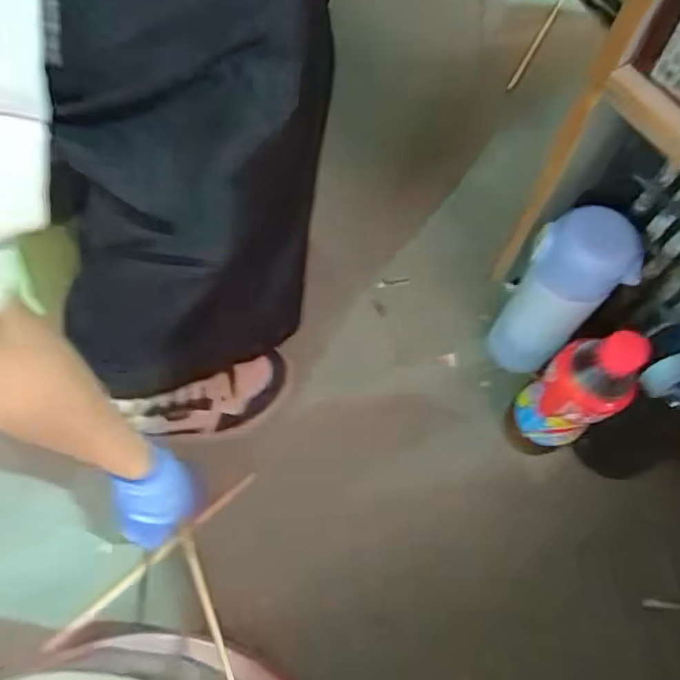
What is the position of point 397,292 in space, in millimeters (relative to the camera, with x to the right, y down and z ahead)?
(71, -58, 682)

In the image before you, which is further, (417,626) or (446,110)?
(446,110)

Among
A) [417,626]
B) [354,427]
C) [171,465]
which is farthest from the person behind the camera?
[354,427]

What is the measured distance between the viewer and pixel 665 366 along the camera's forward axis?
39.9 centimetres

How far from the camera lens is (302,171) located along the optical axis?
411 mm

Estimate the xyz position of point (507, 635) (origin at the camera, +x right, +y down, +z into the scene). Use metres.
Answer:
(0.166, 0.293, 0.546)

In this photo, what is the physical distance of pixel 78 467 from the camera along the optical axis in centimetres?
58.4

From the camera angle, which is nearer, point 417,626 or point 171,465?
point 171,465

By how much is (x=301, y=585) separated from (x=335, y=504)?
93mm

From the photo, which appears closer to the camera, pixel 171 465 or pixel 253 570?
pixel 171 465

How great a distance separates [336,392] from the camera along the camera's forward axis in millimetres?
667

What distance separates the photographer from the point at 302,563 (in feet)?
2.013

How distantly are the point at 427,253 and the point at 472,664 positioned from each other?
1.494 ft

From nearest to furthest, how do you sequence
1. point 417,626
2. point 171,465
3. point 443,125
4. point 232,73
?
point 232,73 → point 171,465 → point 417,626 → point 443,125

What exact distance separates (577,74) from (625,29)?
52.2 cm

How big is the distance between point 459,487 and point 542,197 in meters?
0.317

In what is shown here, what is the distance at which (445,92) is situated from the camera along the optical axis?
75.8 centimetres

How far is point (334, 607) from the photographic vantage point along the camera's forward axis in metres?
0.596

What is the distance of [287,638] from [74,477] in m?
0.280

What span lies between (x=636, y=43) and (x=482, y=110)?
38.9cm

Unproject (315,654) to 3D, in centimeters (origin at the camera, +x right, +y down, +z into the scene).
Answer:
(-2.5, 32.7, 57.2)

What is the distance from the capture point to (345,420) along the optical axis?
66.0 centimetres

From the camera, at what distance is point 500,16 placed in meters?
0.884
